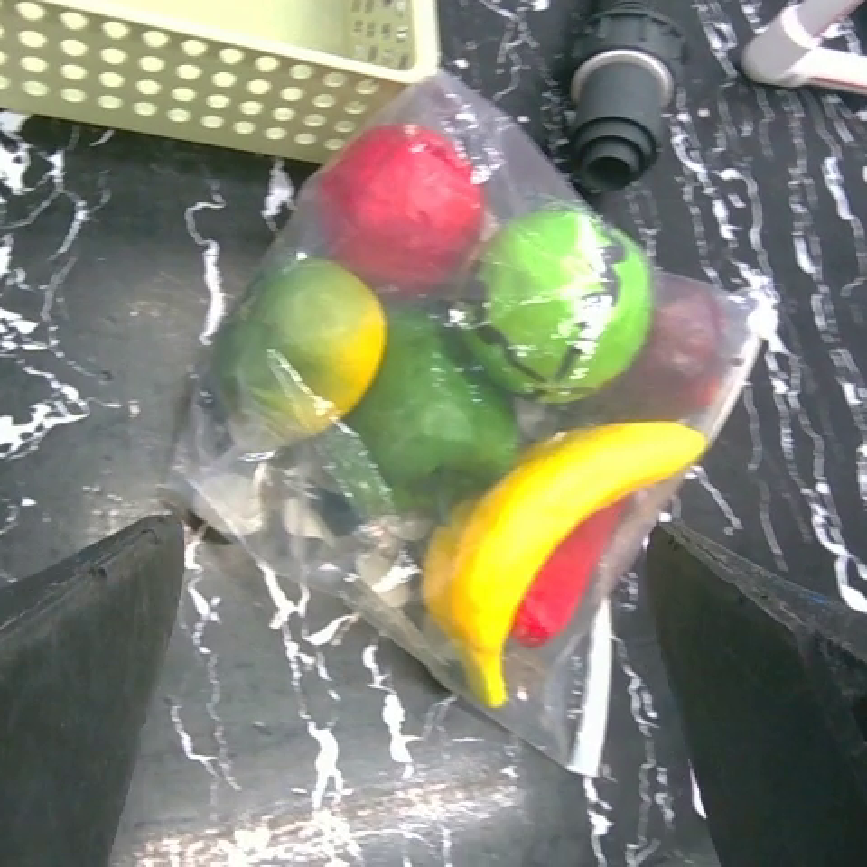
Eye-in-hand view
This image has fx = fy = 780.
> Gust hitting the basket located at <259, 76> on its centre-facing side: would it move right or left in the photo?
Left
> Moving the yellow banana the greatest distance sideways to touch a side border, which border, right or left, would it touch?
Left
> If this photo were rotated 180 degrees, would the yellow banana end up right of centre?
No
